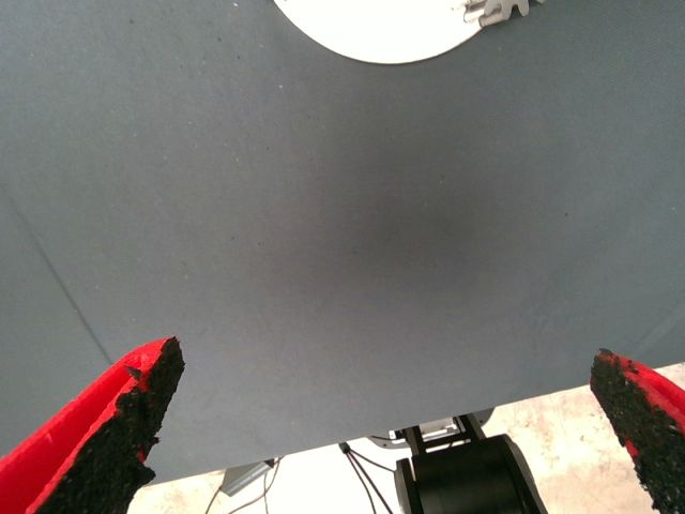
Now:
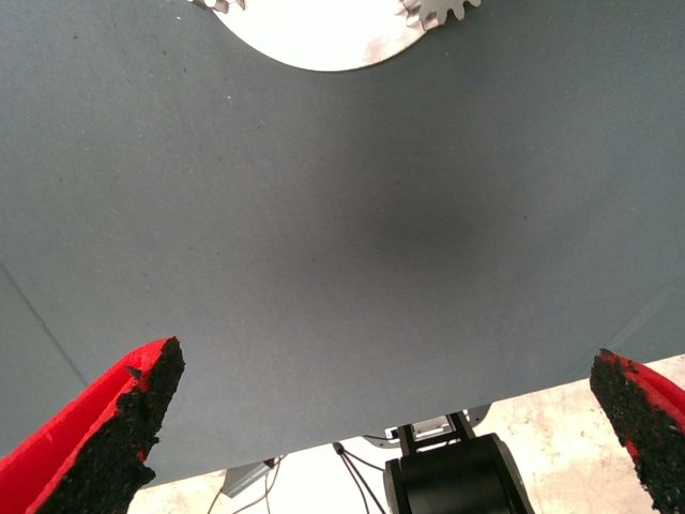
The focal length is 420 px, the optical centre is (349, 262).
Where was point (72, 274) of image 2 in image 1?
[111, 262]
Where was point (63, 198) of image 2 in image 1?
[108, 184]
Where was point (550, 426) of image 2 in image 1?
[550, 430]
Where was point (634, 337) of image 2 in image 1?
[665, 338]
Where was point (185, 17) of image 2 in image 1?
[243, 4]
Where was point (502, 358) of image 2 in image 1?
[534, 355]
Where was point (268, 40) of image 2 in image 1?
[324, 29]
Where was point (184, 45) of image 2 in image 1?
[240, 32]
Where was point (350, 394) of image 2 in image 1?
[381, 389]
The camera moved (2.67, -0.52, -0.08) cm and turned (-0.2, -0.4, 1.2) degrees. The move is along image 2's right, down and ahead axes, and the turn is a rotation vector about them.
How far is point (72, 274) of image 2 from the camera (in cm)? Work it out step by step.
Same point in image 1: (111, 262)
Lens distortion: small
Without the rotation = (111, 262) rotated by (0.2, 0.4, -1.2) degrees = (115, 265)
Shift in x = 115 - 72 = 43 px
Pixels from centre = 115 - 349 = -234 px
Depth = (focal length * move right - pixels from centre * move ahead) / shift = (420 * 2.67 - (-234) * (-0.08)) / 43 = (1121.4 - 18.72) / 43 = 1102.68 / 43 = 25.6 cm
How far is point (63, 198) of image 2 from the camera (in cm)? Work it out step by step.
Same point in image 1: (108, 184)
Lens distortion: small
Without the rotation = (108, 184) rotated by (0.2, 0.4, -1.2) degrees = (110, 188)
Shift in x = 110 - 63 = 47 px
Pixels from centre = 110 - 349 = -239 px
Depth = (focal length * move right - pixels from centre * move ahead) / shift = (420 * 2.67 - (-239) * (-0.08)) / 47 = (1121.4 - 19.12) / 47 = 1102.28 / 47 = 23.5 cm
